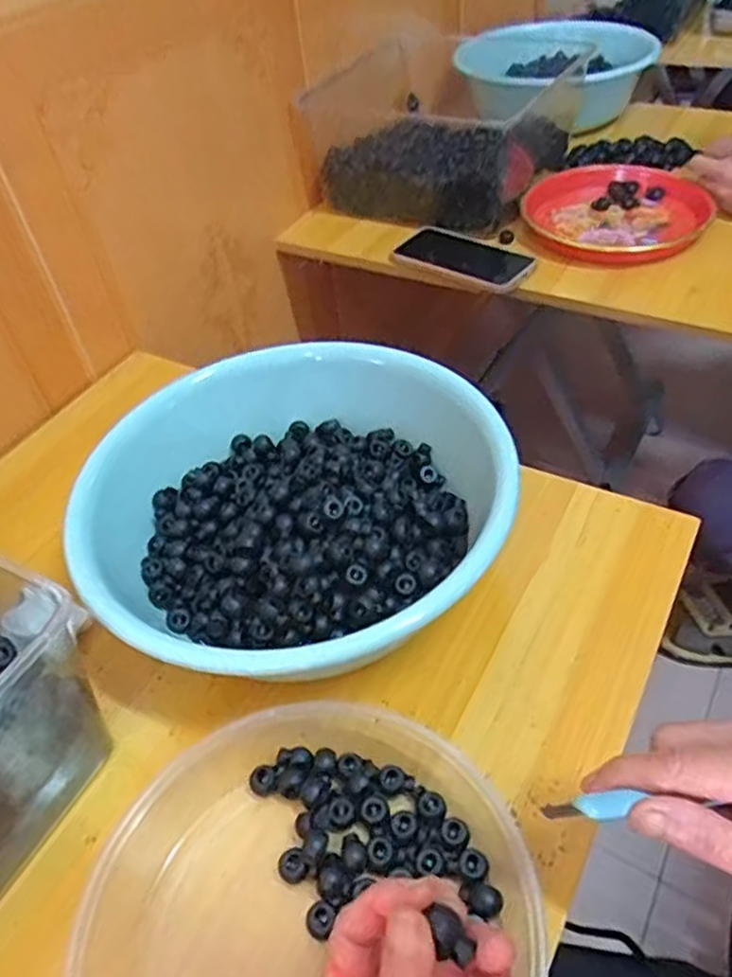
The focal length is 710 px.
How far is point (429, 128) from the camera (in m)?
0.868
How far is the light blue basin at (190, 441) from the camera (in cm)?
50.1
